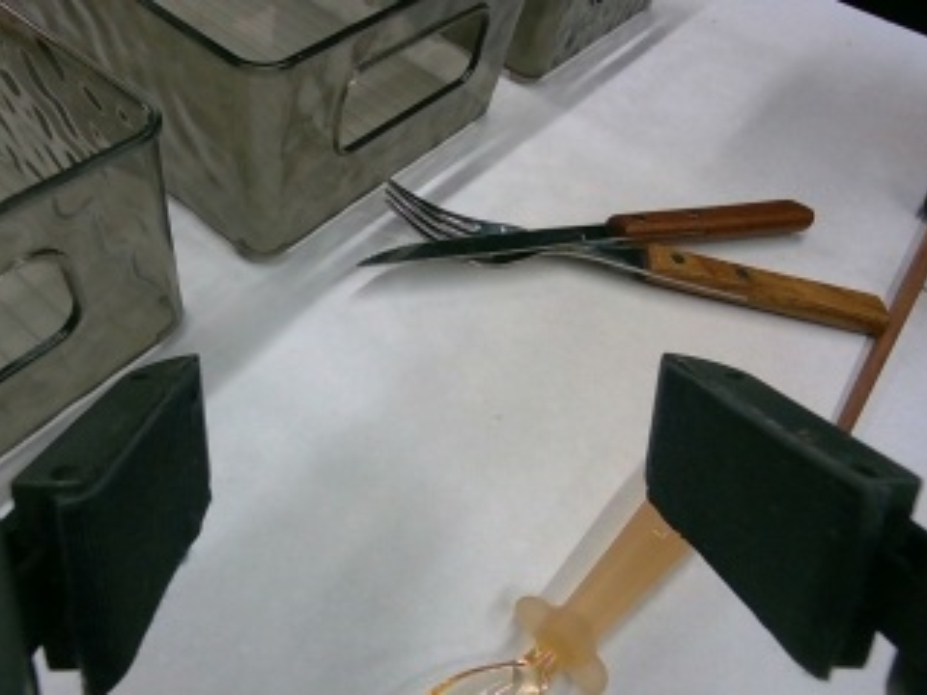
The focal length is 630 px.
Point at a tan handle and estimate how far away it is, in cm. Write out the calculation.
Position in the image: (786, 296)
Edge pixels: (646, 262), (886, 318)
Apparent size = √((886 − 646)² + (318 − 262)²) = 246 px
True size ≈ 9.8 cm
Depth = focal length × true size / apparent size = 630 × 9.8 / 246 = 25.1 cm
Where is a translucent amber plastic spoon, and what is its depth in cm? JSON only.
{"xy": [569, 626], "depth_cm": 15.8}
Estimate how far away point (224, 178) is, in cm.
20.2
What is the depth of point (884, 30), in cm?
41.4
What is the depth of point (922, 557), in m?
0.062
